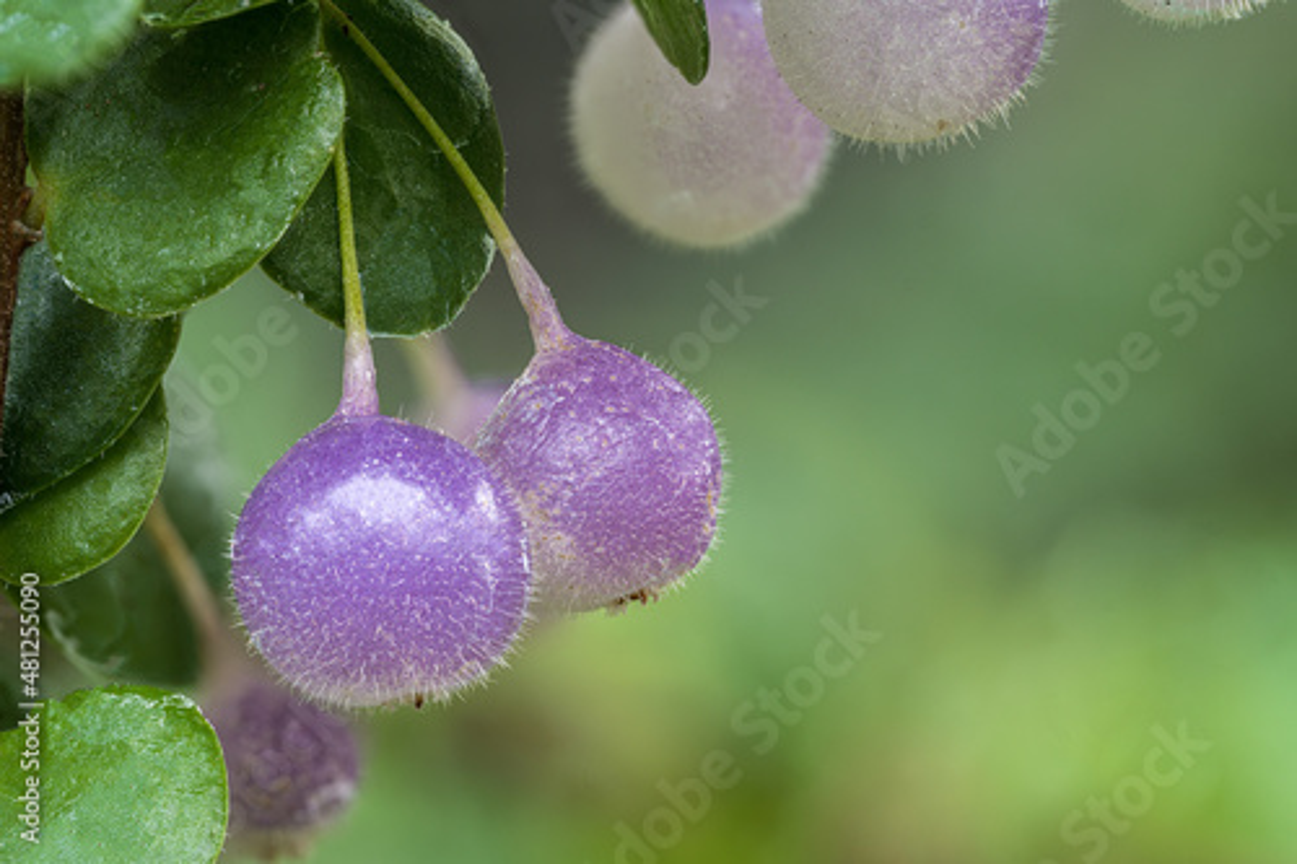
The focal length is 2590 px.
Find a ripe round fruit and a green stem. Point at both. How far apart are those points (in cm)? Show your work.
Ripe round fruit: pixel (380, 564), depth ≈ 8.7 cm
Green stem: pixel (354, 304), depth ≈ 9.4 cm
Difference in the image plane ≈ 0.9 cm
Depth difference = 9.4 - 8.7 = 0.7 cm
Total distance = √(difference in the image plane² + depth difference²) = √(0.9² + 0.7²) = 1.1 cm
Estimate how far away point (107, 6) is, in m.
0.078
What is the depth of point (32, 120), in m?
0.093
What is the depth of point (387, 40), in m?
0.100
